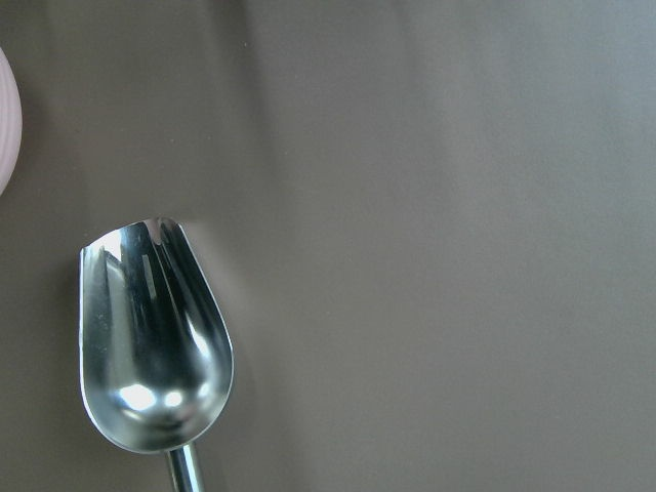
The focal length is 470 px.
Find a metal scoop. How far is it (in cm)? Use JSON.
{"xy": [156, 349], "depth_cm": 30.6}
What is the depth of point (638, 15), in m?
0.324
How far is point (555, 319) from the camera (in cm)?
32.7
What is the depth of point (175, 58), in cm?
32.9
